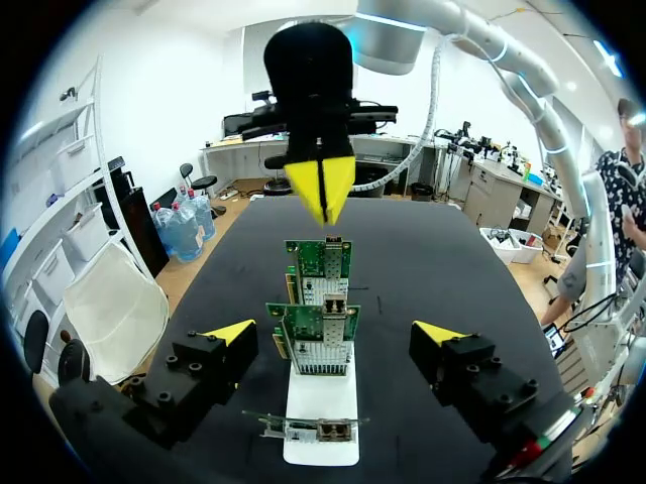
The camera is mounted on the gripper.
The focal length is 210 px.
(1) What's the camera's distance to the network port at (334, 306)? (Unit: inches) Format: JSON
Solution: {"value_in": 5.2}
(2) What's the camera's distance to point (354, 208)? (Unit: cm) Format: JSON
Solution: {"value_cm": 59.6}
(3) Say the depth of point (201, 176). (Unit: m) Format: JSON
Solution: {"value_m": 2.314}
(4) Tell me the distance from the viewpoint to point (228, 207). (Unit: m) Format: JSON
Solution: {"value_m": 2.345}
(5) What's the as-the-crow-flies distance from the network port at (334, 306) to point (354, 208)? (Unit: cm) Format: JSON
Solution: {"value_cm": 49.1}
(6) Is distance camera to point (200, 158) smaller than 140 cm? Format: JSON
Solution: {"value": false}
